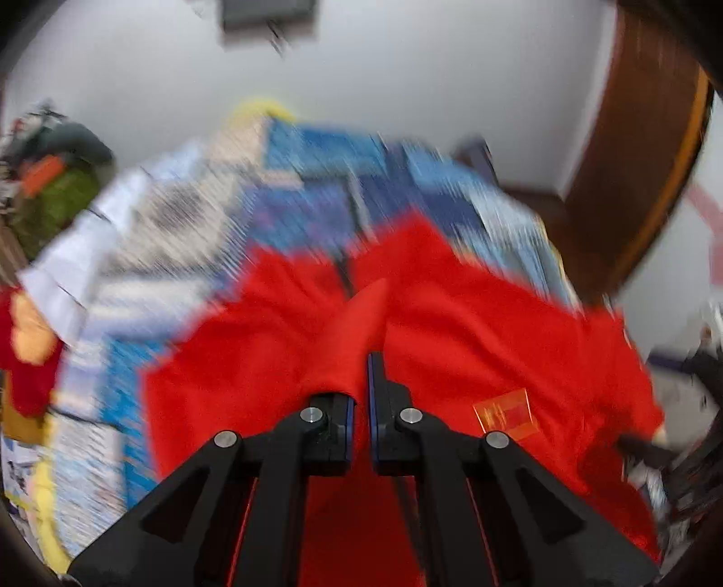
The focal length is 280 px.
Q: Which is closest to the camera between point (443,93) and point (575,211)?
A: point (443,93)
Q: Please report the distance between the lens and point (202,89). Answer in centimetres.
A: 86.0
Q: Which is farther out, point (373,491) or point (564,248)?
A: point (564,248)
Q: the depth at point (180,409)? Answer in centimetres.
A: 23.7
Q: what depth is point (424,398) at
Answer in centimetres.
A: 23.4
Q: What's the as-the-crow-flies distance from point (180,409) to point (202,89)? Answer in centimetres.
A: 133.7
